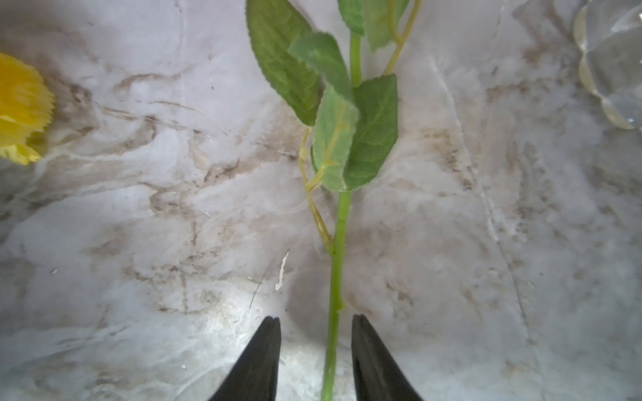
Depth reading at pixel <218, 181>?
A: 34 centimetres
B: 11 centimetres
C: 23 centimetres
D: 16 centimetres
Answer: B
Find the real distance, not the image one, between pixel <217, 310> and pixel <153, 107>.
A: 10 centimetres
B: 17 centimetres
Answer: A
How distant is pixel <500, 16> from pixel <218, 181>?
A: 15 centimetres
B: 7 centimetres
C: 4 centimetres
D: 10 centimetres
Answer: A
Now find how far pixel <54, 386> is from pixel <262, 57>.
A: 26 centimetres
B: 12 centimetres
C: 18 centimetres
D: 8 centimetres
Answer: C
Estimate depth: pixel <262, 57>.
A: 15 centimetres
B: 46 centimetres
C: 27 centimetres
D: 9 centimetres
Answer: D
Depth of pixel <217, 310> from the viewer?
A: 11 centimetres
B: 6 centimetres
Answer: A
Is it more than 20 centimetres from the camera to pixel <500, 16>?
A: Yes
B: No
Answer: B
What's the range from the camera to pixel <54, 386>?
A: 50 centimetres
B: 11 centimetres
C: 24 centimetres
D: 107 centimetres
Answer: B
